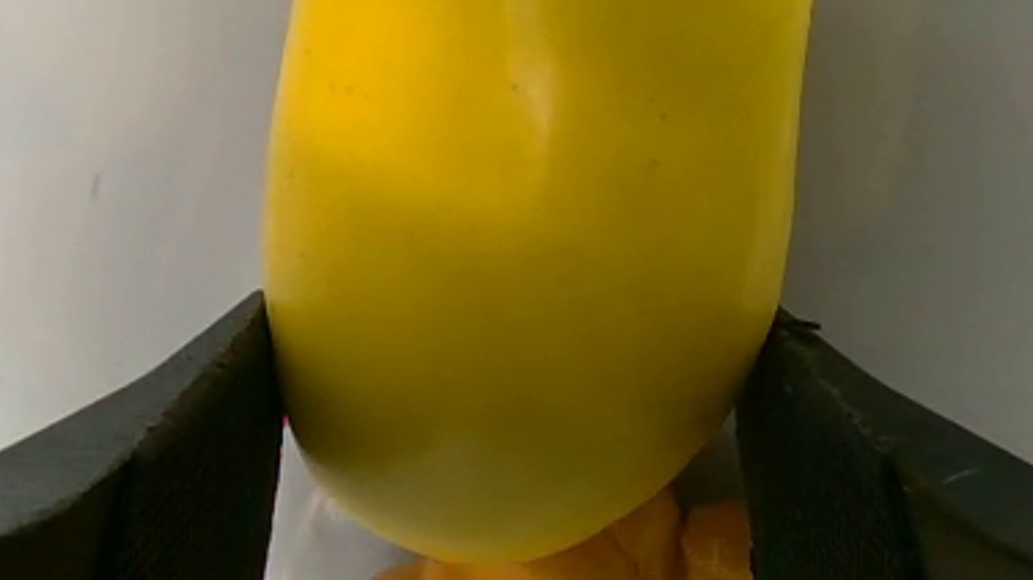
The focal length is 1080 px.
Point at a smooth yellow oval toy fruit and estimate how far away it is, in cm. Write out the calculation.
Pixel: (531, 202)
Endpoints: (290, 36), (797, 100)
Span in the image = √((797 - 290)² + (100 - 36)²) = 511 px
Real span ≈ 5.5 cm
Depth = focal length · real span / span in the image = 1080 · 5.5 / 511 = 11.6 cm
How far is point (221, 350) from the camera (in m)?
0.11
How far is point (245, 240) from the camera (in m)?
0.20
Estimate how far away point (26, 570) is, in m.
0.07
